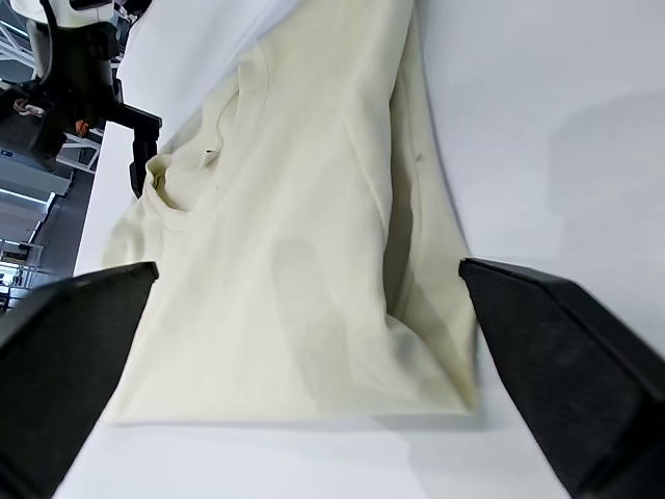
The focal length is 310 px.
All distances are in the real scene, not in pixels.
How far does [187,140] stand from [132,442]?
0.287 metres

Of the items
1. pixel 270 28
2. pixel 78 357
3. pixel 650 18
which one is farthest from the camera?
pixel 270 28

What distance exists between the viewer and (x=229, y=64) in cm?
30.9

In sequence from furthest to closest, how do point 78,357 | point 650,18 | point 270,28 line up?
point 270,28 > point 650,18 > point 78,357

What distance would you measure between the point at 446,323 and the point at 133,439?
0.918 feet

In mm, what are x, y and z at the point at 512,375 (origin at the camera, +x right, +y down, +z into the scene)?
(43, 26, 74)

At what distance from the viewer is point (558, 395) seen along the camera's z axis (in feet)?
0.198

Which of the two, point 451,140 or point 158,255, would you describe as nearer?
point 451,140

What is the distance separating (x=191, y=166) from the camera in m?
0.304

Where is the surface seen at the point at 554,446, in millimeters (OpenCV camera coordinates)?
(44, 36, 62)

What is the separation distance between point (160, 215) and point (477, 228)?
30.6 centimetres

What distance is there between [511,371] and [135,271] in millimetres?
103

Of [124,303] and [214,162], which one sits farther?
[214,162]

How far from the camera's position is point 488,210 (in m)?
0.112

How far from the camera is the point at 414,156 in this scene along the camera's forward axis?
0.427 feet

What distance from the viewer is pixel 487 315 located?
0.277ft

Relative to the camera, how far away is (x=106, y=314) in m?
0.076

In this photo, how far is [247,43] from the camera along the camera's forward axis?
28.8cm

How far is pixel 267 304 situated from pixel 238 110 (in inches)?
7.23

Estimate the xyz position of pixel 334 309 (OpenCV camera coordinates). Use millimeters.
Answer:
(1, 19, 132)

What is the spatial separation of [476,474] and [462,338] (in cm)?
4.1

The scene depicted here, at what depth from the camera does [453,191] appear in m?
0.121

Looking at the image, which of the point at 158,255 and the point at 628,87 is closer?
the point at 628,87
